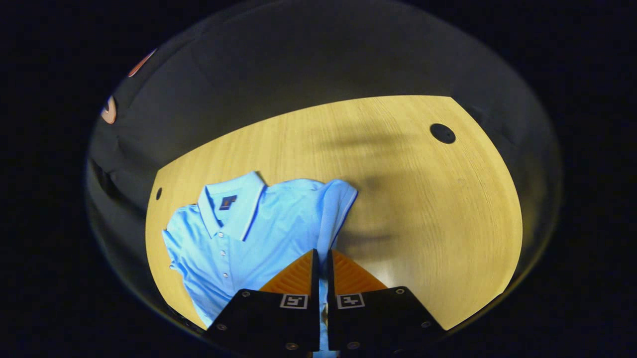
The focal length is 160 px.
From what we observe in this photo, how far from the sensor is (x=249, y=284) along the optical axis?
0.178 metres

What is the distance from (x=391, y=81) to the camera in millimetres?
217

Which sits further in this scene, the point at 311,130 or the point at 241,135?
the point at 241,135

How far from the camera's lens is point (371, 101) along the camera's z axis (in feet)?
0.899

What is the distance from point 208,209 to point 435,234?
0.376 metres

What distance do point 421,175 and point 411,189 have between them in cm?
3.2

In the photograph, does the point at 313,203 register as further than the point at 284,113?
No

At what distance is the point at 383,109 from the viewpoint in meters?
0.260

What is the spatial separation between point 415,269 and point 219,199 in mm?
346

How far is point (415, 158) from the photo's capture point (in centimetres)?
20.8

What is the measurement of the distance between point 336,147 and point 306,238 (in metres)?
0.161

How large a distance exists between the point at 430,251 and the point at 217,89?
43.1cm

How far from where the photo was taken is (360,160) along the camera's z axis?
22.6 cm

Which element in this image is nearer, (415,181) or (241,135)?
(415,181)

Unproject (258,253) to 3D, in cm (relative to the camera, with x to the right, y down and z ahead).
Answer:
(-9.1, 11.9, 20.3)

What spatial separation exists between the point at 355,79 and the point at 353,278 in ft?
1.006

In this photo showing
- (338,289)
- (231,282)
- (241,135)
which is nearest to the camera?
(338,289)

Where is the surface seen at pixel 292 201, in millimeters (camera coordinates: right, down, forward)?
(-39, 30, 228)

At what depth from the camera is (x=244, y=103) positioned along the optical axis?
9.59 inches

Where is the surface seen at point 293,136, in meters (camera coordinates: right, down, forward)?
(-0.046, -0.096, 0.276)

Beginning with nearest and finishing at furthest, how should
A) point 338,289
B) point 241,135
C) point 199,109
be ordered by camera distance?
point 338,289 < point 199,109 < point 241,135

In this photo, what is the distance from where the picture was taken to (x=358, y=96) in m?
0.266

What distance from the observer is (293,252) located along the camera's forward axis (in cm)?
19.7
